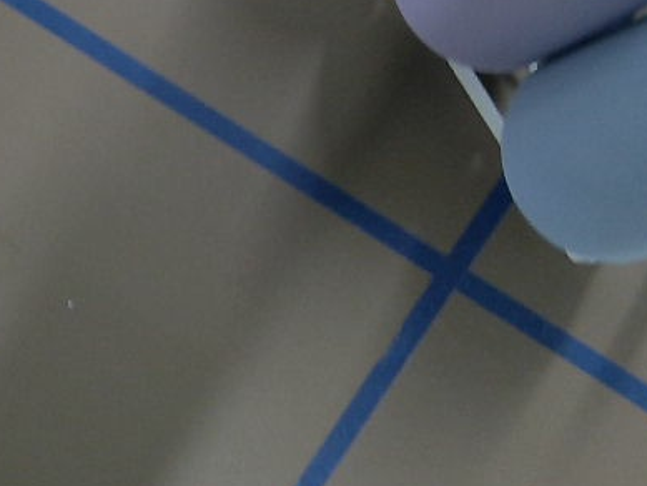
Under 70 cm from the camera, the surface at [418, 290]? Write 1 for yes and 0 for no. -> 1
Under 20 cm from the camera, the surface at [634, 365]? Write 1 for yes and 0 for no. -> 0
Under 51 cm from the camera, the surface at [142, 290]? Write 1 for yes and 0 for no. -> 1
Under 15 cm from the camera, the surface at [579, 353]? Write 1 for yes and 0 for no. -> 0
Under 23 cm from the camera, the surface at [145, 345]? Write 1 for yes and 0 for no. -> 0
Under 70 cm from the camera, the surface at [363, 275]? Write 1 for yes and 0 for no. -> 1
